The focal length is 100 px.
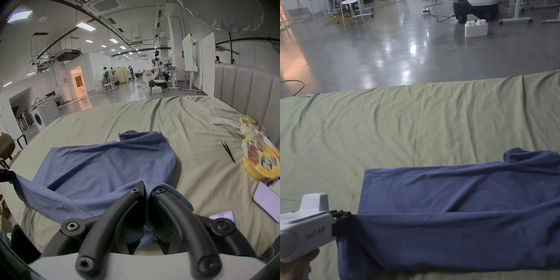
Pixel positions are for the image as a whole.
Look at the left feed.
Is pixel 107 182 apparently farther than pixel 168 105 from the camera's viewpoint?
No

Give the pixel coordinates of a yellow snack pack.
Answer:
[260,161]

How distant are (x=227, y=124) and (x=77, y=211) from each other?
2.319ft

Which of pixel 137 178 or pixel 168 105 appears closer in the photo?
pixel 137 178

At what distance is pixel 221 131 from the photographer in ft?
1.25

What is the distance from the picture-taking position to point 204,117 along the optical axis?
0.50 m

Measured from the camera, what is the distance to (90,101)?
14.033 ft

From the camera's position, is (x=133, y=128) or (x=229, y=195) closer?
(x=229, y=195)

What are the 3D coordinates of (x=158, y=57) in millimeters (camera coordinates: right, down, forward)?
(615, -3063, 2990)

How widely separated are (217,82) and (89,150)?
3.673ft

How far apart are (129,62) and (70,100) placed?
16.449ft

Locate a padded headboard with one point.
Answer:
[275, 106]

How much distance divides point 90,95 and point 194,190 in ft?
22.77

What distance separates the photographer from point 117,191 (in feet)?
0.73

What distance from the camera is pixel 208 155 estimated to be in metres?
0.30

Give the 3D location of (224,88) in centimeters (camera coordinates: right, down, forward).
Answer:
(69.9, -43.5, 60.0)

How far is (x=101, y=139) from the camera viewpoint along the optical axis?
480mm

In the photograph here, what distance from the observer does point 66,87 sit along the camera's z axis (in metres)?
5.69

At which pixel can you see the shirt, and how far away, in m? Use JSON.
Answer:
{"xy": [105, 162], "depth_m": 0.352}

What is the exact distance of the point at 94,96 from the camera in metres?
5.15

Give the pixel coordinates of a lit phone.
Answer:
[268, 201]
